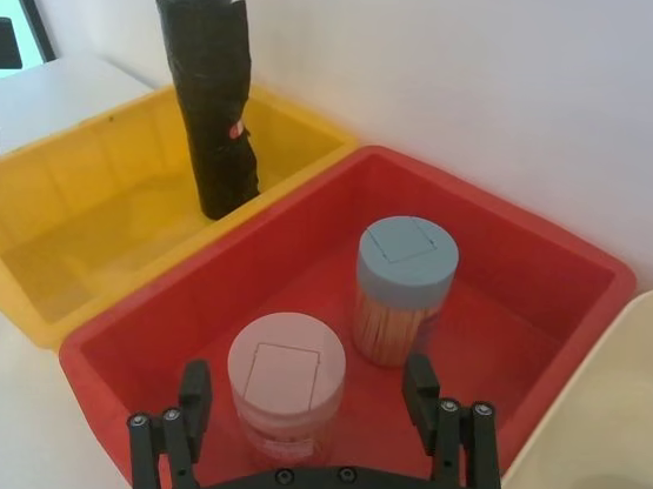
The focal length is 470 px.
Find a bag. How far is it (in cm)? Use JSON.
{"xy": [212, 99], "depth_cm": 29.5}
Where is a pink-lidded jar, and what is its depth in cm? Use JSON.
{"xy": [285, 375], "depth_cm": 18.9}
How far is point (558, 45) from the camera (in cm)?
22.7
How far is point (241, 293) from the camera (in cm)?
29.1
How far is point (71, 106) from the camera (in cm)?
51.0
